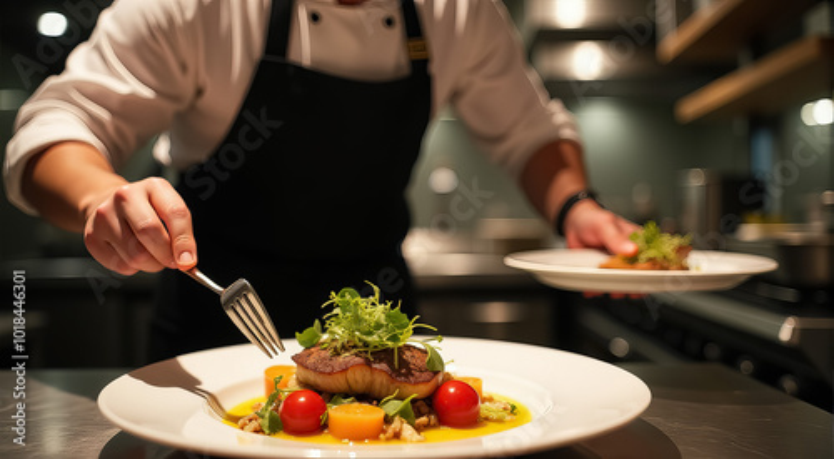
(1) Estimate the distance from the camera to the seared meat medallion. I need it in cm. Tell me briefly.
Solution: Roughly 62.2 centimeters from the viewpoint.
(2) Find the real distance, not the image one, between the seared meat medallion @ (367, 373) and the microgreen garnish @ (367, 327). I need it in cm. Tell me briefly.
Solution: It comes to 3.2 centimeters.
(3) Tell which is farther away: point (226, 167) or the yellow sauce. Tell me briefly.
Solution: Point (226, 167), it's more distant.
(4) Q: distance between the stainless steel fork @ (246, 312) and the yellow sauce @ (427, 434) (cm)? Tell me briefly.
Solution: Roughly 13.6 centimeters.
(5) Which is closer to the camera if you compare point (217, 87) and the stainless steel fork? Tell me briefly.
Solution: It's the stainless steel fork.
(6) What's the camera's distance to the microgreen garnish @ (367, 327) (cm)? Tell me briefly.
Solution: It's 64.0 centimeters away.
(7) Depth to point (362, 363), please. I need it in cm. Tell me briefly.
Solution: Roughly 62.2 centimeters from the viewpoint.
